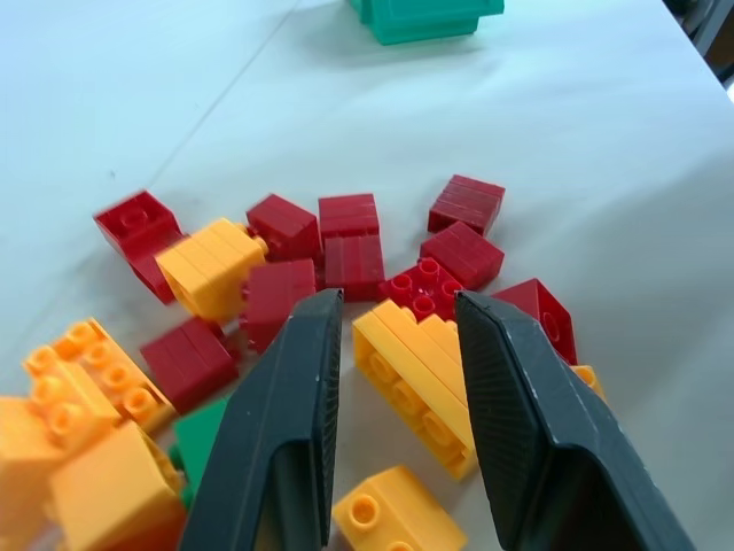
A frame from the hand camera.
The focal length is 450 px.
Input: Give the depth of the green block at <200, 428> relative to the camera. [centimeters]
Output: 15
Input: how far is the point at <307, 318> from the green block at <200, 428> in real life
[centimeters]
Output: 9
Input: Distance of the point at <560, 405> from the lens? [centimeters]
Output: 6
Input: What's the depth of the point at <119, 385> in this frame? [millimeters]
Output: 161
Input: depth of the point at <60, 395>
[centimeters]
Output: 15
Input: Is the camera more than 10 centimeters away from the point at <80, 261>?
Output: yep
